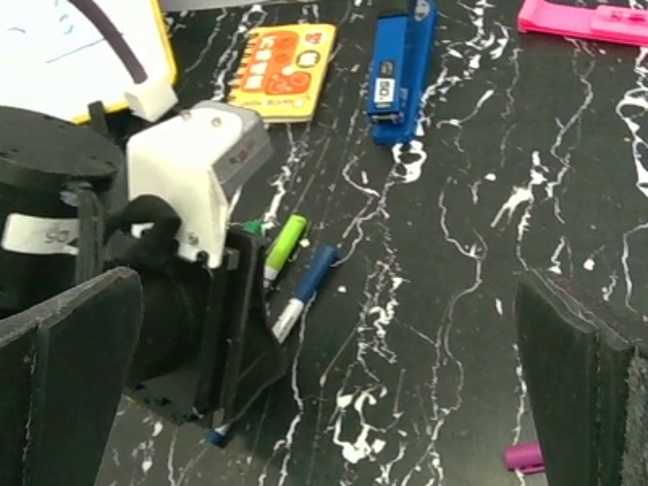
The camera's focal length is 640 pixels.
1. Measured from the gripper's fingertips, which is farther: the purple cap seen at (524, 457) or the blue stapler?
1. the blue stapler
2. the purple cap
1. the blue stapler
2. If the goal is to move the gripper away from the orange notebook, is the correct sideways direction left or right?
1. left
2. right
2. right
3. The purple cap seen at (524, 457) is the target. Does the orange notebook need to go farther from the camera or closer to it to reach it? Choose one.
1. farther
2. closer
2. closer
4. Image-space vertical direction needed to move the purple cap seen at (524, 457) onto the orange notebook: up or down?
1. up
2. down
1. up
